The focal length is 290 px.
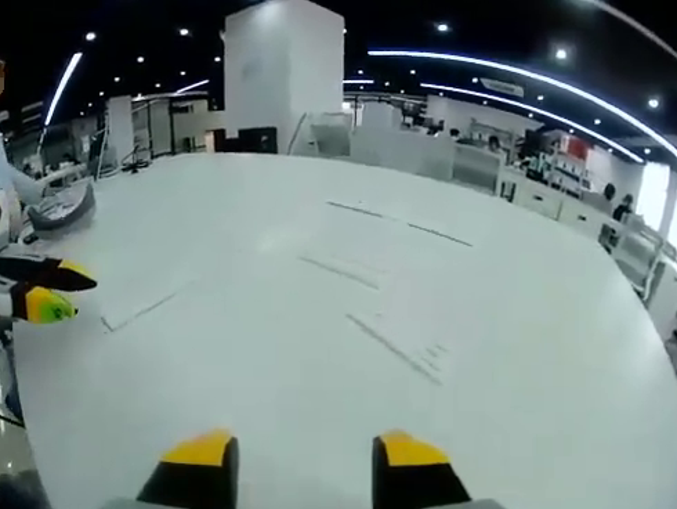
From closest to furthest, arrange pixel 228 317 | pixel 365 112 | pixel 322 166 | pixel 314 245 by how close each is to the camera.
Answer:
pixel 228 317, pixel 314 245, pixel 322 166, pixel 365 112

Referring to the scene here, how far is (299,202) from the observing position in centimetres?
58.0

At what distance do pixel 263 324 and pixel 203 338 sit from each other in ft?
0.174

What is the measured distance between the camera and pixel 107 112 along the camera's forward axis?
165.75 inches

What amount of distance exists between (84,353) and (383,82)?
6963 millimetres

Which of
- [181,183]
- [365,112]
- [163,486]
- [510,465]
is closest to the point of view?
[163,486]

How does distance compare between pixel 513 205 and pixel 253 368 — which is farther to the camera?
pixel 513 205

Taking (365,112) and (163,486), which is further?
(365,112)

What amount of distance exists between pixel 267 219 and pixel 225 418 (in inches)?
14.67

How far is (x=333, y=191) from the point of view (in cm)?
68.8

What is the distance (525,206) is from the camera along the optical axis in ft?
6.390

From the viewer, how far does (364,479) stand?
0.125 metres

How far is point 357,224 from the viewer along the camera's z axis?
485 millimetres

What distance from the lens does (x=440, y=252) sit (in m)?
0.414

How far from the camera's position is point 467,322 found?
0.266 meters

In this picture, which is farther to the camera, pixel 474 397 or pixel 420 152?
pixel 420 152

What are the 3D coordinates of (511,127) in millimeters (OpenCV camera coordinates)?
(3885, -2912, 5200)

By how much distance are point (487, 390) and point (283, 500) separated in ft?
0.547

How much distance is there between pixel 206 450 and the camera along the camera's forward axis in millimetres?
74

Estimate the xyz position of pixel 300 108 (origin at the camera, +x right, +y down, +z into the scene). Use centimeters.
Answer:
(-36.5, -161.6, 289.7)

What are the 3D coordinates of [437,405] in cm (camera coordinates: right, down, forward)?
(7.2, 10.2, 17.6)

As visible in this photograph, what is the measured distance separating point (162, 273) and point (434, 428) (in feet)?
1.067

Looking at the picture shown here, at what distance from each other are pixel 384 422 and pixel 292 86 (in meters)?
3.188
